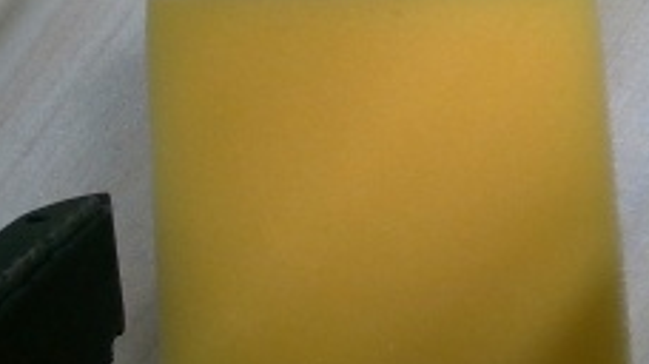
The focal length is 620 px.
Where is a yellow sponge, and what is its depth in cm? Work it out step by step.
Pixel: (394, 328)
Opposite edges: (160, 261), (615, 243)
Size in pixels = √((615 − 160)² + (261 − 243)²) = 455 px
Actual size ≈ 6.8 cm
Depth = focal length × actual size ÷ size in pixels = 620 × 6.8 ÷ 455 = 9.3 cm
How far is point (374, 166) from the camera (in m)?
0.09
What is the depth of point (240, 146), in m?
0.09
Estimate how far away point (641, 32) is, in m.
0.13
